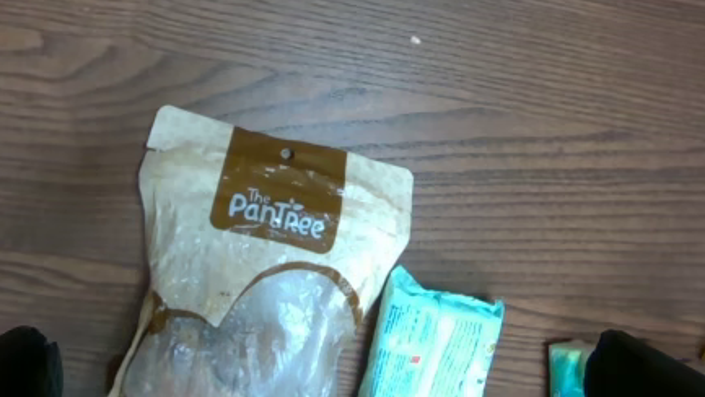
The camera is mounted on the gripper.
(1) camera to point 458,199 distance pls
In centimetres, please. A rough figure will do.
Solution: 34 cm
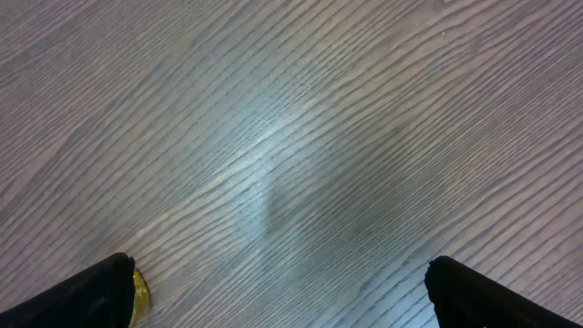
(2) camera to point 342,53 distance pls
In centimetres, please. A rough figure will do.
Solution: 27 cm
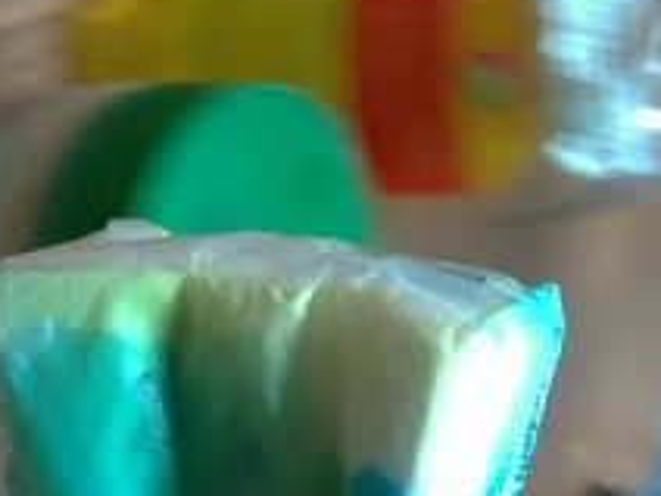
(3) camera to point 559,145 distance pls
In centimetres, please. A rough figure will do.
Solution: 18 cm
